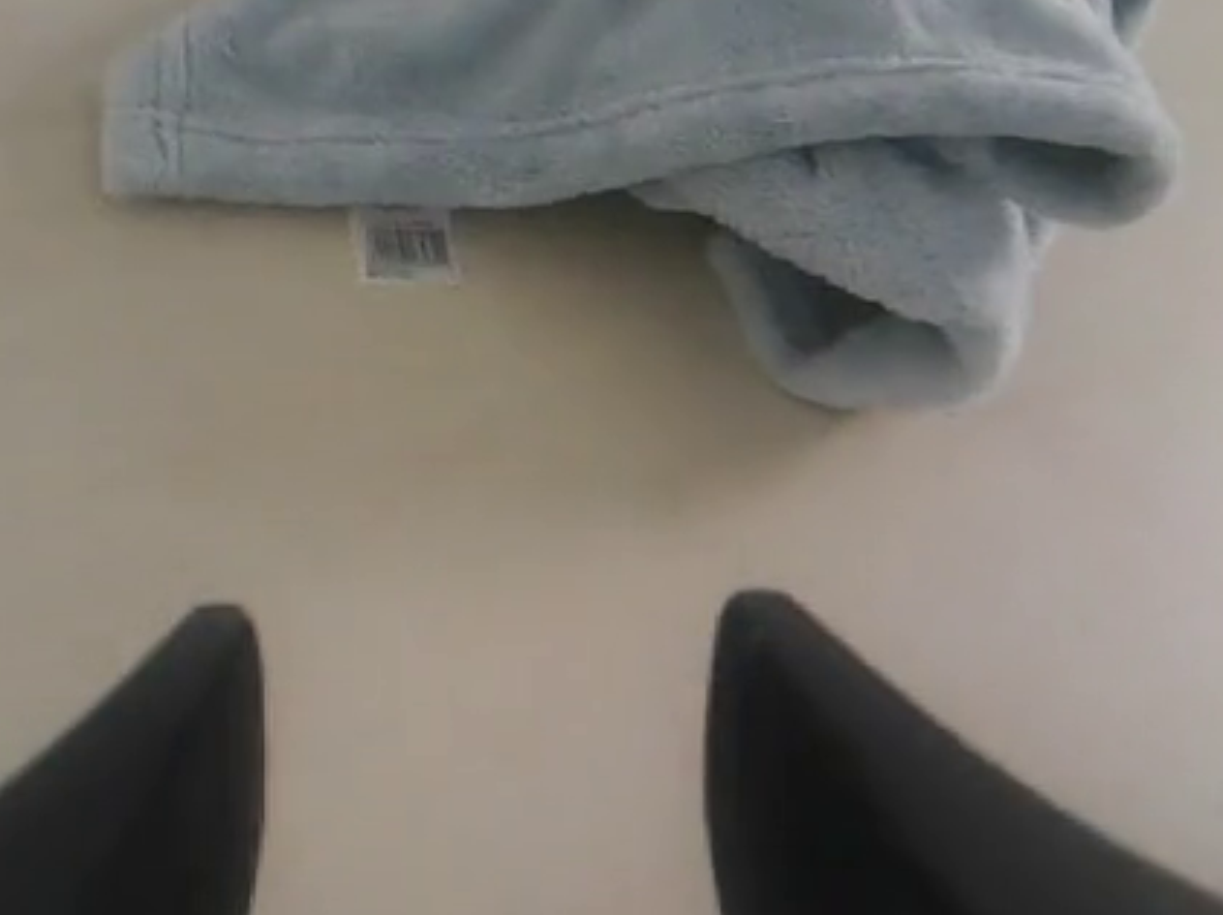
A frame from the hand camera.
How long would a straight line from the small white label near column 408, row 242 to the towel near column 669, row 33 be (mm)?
~90 mm
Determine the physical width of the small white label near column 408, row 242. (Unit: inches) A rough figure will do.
1 in wide.
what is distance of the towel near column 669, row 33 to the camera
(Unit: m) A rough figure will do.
0.38 m, roughly.
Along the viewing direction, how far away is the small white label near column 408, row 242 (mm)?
I'd say 397 mm.
